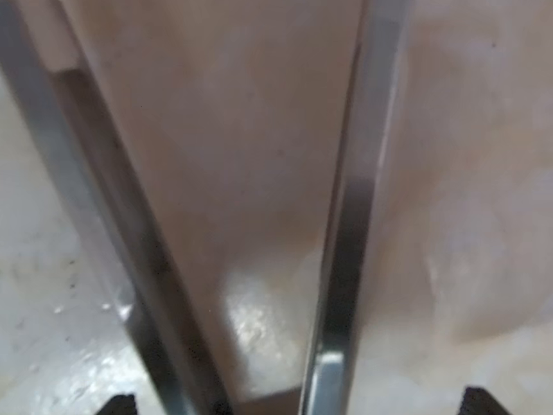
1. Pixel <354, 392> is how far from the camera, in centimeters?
around 11.6 centimeters
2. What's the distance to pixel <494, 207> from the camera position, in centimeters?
around 10.0 centimeters
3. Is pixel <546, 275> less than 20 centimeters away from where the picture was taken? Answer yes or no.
yes
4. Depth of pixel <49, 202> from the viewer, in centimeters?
around 10.0 centimeters
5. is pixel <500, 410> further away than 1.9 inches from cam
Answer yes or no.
yes
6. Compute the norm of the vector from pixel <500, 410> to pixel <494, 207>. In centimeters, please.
around 4.1 centimeters
